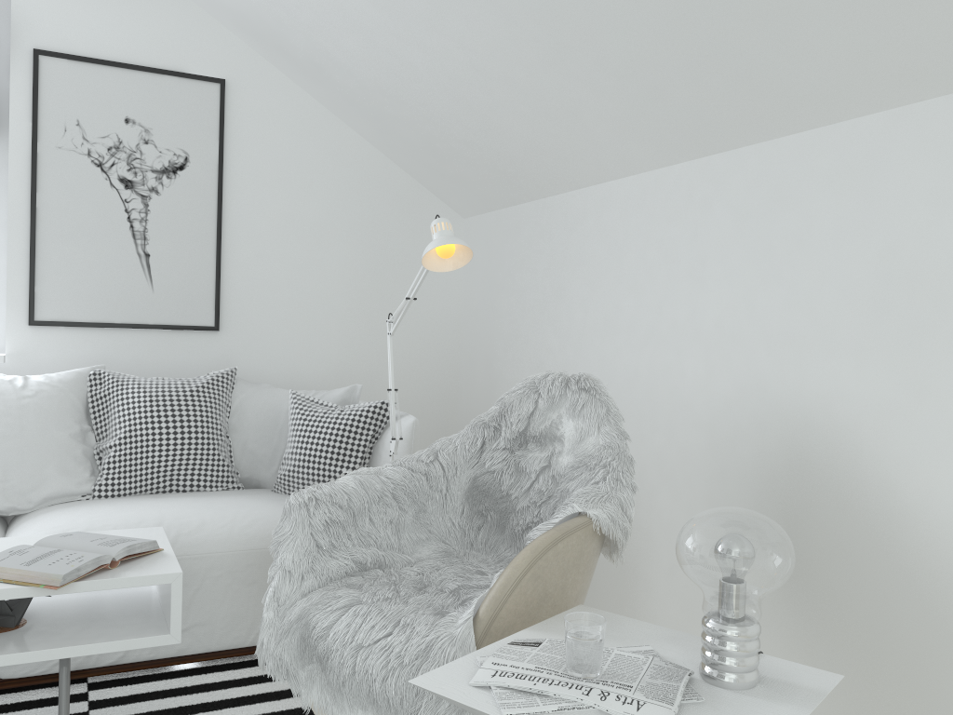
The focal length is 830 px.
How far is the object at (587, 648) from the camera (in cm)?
130.9
